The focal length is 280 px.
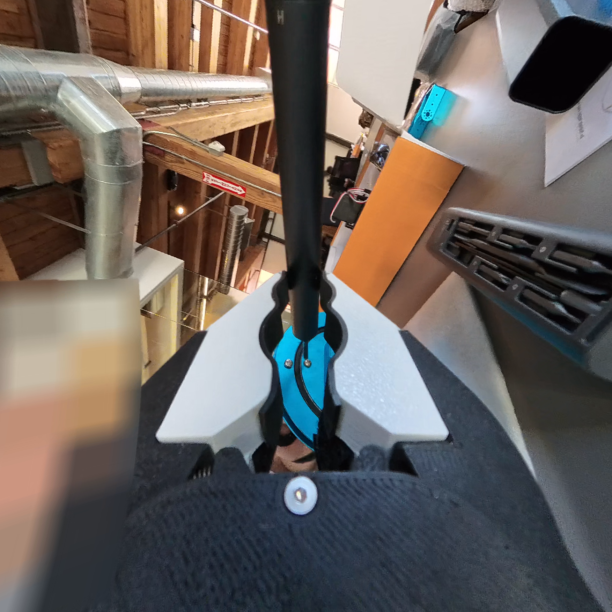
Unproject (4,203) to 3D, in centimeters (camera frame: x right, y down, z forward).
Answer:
(-260.8, -89.3, 241.2)

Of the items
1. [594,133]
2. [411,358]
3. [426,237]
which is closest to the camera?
[411,358]

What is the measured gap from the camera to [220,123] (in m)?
3.97

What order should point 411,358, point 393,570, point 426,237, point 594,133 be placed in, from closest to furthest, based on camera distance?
point 393,570, point 411,358, point 594,133, point 426,237

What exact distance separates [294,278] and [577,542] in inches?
5.64

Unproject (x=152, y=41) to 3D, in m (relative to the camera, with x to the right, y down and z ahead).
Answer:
(-1.571, -2.721, 2.819)

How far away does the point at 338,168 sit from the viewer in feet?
10.81

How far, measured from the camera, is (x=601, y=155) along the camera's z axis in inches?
5.95

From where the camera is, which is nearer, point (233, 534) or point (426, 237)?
point (233, 534)

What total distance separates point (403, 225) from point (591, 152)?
21.3 centimetres

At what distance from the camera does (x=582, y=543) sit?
99 millimetres

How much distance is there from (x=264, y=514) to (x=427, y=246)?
0.23 metres

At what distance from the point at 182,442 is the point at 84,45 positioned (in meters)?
3.41

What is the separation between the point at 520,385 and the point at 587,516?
57 millimetres

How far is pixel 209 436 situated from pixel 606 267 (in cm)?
12.6

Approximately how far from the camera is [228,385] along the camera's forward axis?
7.6cm

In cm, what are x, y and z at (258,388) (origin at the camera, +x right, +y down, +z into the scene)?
(-1.3, 2.2, 7.6)

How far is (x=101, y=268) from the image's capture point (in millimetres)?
2670

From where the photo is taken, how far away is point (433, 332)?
24.2cm

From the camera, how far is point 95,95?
75.13 inches

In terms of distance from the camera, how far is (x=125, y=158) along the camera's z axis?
210.0 cm

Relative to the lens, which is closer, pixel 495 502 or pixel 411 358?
pixel 495 502

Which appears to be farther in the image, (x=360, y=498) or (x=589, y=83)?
(x=589, y=83)
